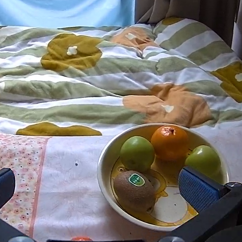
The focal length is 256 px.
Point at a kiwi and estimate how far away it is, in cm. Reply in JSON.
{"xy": [133, 190], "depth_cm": 31.9}
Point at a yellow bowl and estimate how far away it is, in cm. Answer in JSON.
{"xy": [105, 182], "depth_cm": 35.1}
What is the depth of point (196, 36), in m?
1.085
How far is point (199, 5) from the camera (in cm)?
124.4
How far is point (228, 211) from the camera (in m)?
0.074
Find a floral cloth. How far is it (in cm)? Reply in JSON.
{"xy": [66, 182], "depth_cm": 38.5}
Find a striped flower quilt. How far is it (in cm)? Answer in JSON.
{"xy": [66, 87], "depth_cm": 88.9}
